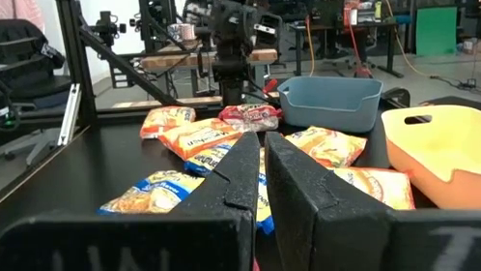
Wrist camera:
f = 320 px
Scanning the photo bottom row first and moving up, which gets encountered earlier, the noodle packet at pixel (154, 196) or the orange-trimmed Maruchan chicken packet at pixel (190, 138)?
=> The noodle packet.
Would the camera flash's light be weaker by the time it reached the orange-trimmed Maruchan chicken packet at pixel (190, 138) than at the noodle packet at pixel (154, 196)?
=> Yes.
